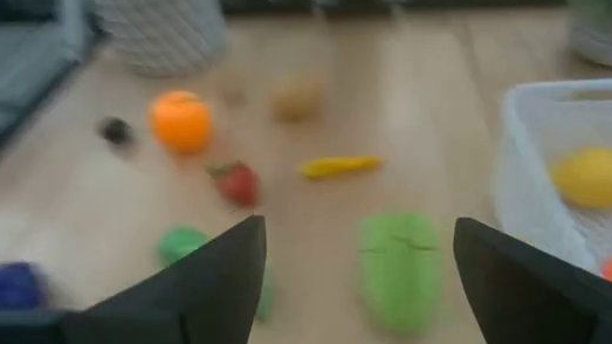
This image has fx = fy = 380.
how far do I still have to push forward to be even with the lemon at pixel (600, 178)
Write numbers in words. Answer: Fourteen centimetres
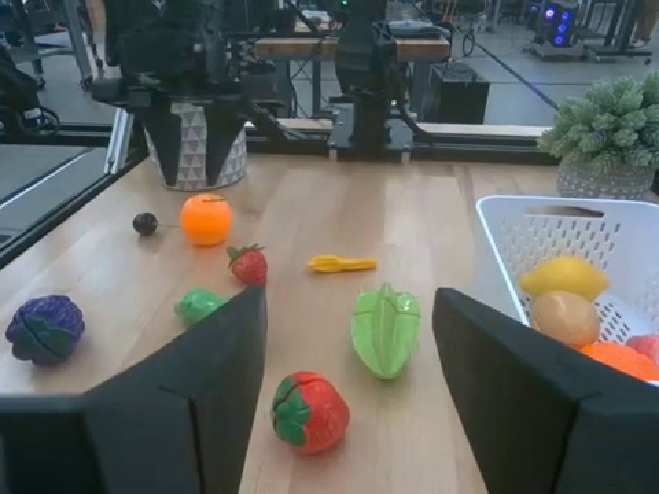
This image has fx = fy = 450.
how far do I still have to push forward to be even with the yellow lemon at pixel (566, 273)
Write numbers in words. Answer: Twenty-two centimetres
